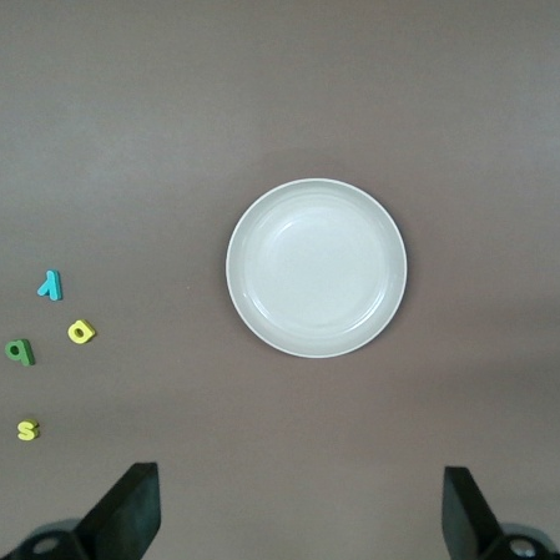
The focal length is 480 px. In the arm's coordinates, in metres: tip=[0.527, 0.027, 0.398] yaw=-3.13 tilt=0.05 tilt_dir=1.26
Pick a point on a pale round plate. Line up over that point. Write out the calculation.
Pale round plate: at (316, 258)
Where the gripper would land: (329, 297)
Offset right in the picture ≈ -0.015 m
Offset up in the picture ≈ 0.044 m
Picture right, in the arm's axes = (cos(yaw), sin(yaw)) = (cos(-3.13), sin(-3.13)) = (-1.000, -0.012)
Picture up, in the arm's axes = (-sin(yaw), cos(yaw)) = (0.012, -1.000)
Move = offset right × picture right + offset up × picture up = -0.015 × (-1.000, -0.012) + 0.044 × (0.012, -1.000) = (0.016, -0.044) m
Goal = tip + move = (0.527, 0.027) + (0.016, -0.044) = (0.543, -0.017) m
Length of the move = √(0.016² + (-0.044)²) = 0.047 m
Lined up already (within 0.02 m)? 0.047 ≥ 0.02, so no
